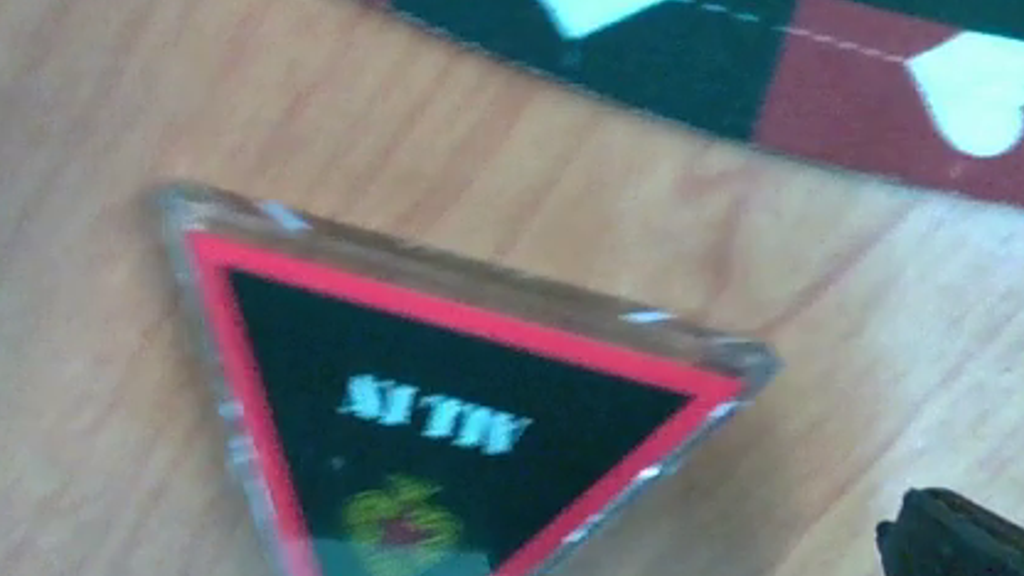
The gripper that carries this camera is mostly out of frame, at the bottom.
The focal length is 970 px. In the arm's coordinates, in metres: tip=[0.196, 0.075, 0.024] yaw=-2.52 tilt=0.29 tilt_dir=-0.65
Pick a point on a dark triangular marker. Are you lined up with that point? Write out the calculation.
Dark triangular marker: at (439, 414)
Spot straight below the gripper: (435, 507)
Offset right in the image: about 0.000 m
Offset up in the image: about 0.011 m
Image right, in the arm's axes = (cos(yaw), sin(yaw)) = (cos(-2.52), sin(-2.52)) = (-0.813, -0.582)
Image up, in the arm's axes = (-sin(yaw), cos(yaw)) = (0.582, -0.813)
Move = offset right * image right + offset up * image up = 0.000 * (-0.813, -0.582) + 0.011 * (0.582, -0.813) = (0.006, -0.009) m
New position = tip + move = (0.196, 0.075) + (0.006, -0.009) = (0.202, 0.066) m
Distance to move = sqrt(0.006^2 + (-0.009)^2) = 0.011 m
Lined up (within 0.02 m)? 0.011 < 0.02, so yes
